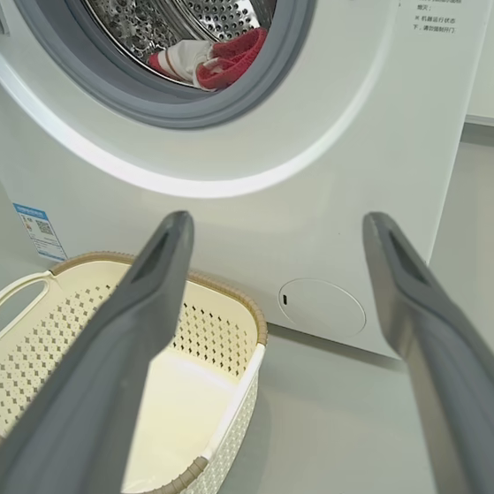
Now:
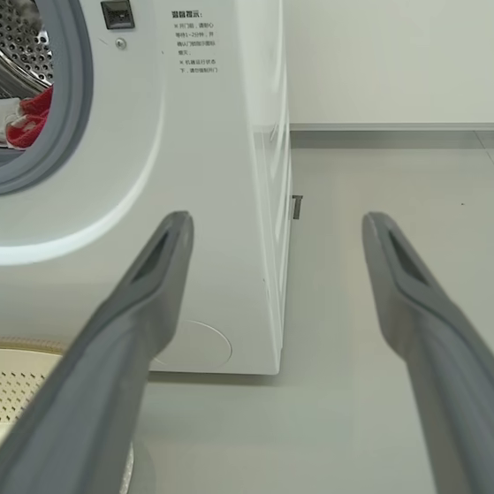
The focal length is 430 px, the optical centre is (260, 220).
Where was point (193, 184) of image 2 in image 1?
[385, 148]
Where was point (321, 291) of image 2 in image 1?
[452, 288]
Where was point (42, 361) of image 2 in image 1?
[188, 291]
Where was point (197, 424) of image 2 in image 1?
[313, 387]
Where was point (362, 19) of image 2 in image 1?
out of view
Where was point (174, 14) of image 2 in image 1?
out of view
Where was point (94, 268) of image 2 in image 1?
[256, 214]
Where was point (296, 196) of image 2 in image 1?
hidden
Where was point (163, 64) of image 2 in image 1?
[396, 17]
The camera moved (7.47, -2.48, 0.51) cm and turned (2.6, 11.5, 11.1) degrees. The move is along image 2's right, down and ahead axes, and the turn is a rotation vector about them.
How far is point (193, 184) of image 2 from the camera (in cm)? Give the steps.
Same point in image 1: (385, 148)
Lens distortion: small
With the camera's turn undone = (385, 148) rotated by (-2.6, -11.5, -11.1) degrees = (282, 156)
Disparity in x = 282 - 193 = 89 px
Pixels from centre = 282 - 260 = 22 px
Depth = (focal length × move right - pixels from centre × move ahead) / disparity = (430 × 7.47 - 22 × 0.51) / 89 = (3212.1 - 11.22) / 89 = 3200.88 / 89 = 36.0 cm
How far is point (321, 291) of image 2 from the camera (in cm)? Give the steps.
Same point in image 1: (452, 288)
Lens distortion: small
With the camera's turn undone = (452, 288) rotated by (-2.6, -11.5, -11.1) degrees = (368, 275)
Disparity in x = 368 - 321 = 47 px
Pixels from centre = 368 - 260 = 108 px
Depth = (focal length × move right - pixels from centre × move ahead) / disparity = (430 × 7.47 - 108 × 0.51) / 47 = (3212.1 - 55.08) / 47 = 3157.02 / 47 = 67.2 cm
